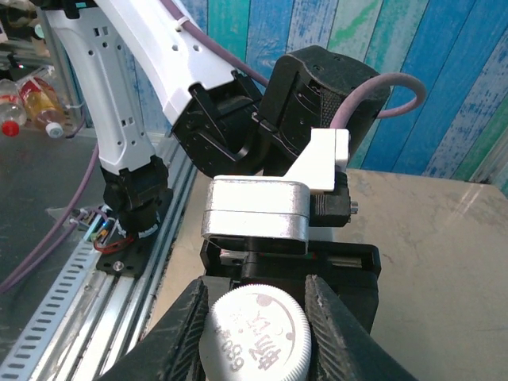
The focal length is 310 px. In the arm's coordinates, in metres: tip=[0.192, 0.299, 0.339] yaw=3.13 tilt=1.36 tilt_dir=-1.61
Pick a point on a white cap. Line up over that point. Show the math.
White cap: pixel (256, 332)
Where the gripper would land: (258, 294)
Gap right in the image ≈ -0.001 m
Gap up in the image ≈ -0.016 m
Image right, in the arm's axes = (cos(yaw), sin(yaw)) = (cos(3.13), sin(3.13)) = (-1.000, 0.012)
Image up, in the arm's axes = (-sin(yaw), cos(yaw)) = (-0.012, -1.000)
Move = gap right · image right + gap up · image up = -0.001 · (-1.000, 0.012) + (-0.016) · (-0.012, -1.000) = (0.001, 0.016) m
Goal = tip + move = (0.192, 0.299) + (0.001, 0.016) = (0.193, 0.315) m
Length of the move = √(0.001² + 0.016²) = 0.016 m
Lined up before the move (within 0.02 m)? 0.016 < 0.02, so yes
